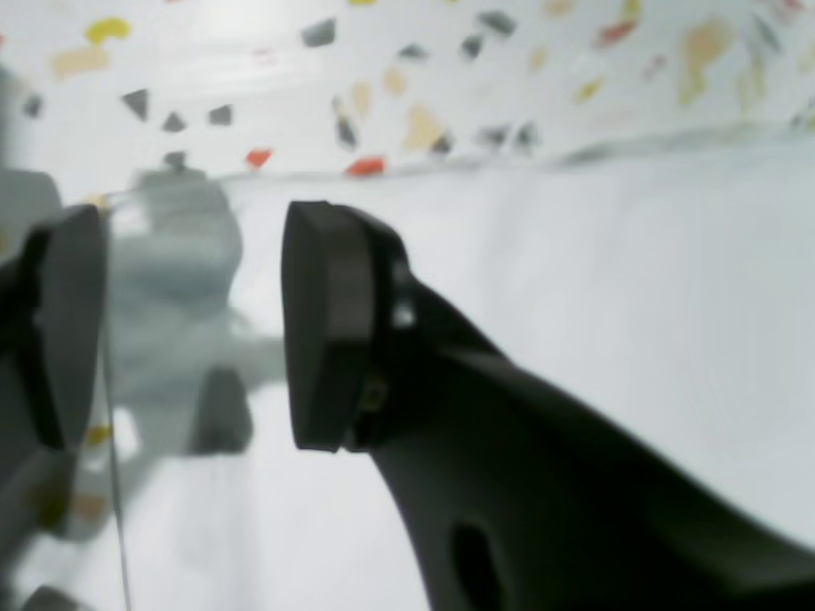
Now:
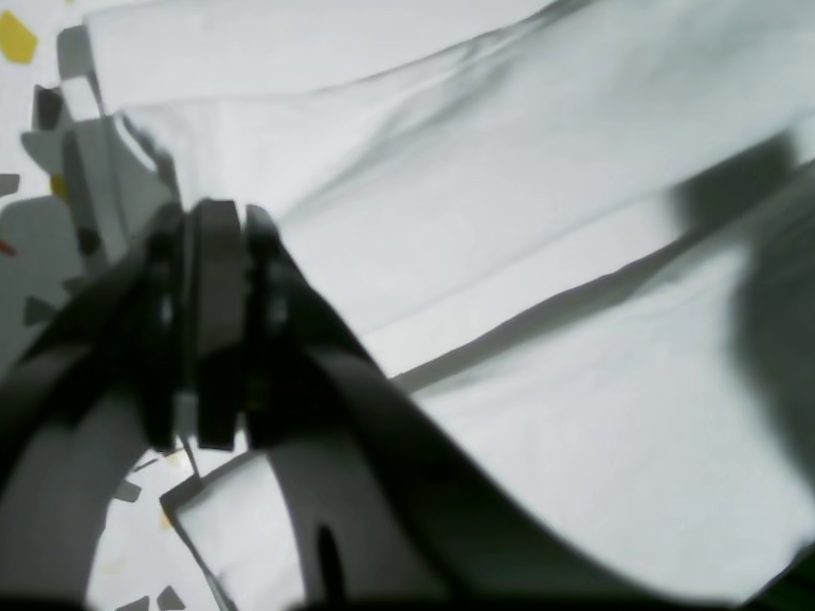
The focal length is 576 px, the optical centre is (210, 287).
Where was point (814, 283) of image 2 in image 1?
out of view
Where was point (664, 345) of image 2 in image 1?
out of view
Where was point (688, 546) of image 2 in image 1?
out of view
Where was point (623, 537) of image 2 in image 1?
out of view
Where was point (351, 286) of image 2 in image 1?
out of view
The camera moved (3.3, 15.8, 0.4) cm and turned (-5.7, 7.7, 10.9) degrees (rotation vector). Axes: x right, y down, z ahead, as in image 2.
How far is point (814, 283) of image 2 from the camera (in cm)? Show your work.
Match in image 1: out of view, so can't triangulate
Depth ~ 20.2 cm
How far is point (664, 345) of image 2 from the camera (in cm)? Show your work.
Match in image 1: out of view, so can't triangulate
Depth ~ 19.5 cm
